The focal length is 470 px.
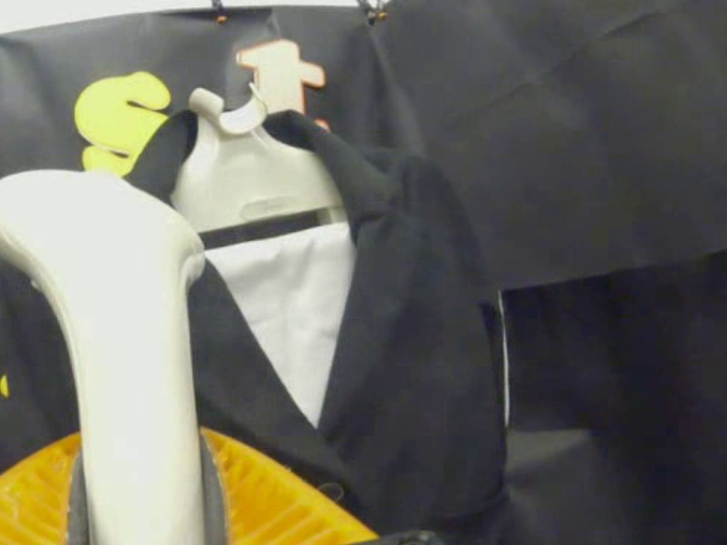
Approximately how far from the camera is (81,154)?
617 mm

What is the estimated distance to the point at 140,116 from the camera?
0.674 meters

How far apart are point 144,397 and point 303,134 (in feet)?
1.011

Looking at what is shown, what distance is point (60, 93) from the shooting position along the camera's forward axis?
60.1cm

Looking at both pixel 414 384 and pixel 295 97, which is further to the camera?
pixel 295 97

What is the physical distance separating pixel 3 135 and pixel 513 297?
1022 mm

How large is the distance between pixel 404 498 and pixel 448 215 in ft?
0.825

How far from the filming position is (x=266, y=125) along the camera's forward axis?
0.357 metres

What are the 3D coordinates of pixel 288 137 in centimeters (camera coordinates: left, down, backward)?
(5.5, -12.3, -36.4)

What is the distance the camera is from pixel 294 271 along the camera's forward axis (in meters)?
0.316

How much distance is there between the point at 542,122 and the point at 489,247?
11.51 inches

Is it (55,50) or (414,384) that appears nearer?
(414,384)

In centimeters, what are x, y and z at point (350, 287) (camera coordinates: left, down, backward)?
(0.9, 1.1, -33.2)

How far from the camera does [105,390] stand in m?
0.099

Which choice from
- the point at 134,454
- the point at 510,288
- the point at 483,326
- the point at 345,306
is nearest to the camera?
the point at 134,454

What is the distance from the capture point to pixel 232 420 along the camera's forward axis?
0.815ft

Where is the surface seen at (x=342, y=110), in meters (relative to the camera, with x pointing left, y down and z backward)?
(0.023, -0.387, -0.965)

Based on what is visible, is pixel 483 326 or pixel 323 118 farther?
pixel 323 118

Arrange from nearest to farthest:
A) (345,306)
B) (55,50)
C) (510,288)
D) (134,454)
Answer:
(134,454) → (345,306) → (55,50) → (510,288)

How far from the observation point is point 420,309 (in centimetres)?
34.2

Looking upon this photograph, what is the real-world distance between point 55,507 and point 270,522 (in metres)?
0.051

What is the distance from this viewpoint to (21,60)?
0.557m

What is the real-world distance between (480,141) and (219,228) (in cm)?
70.1
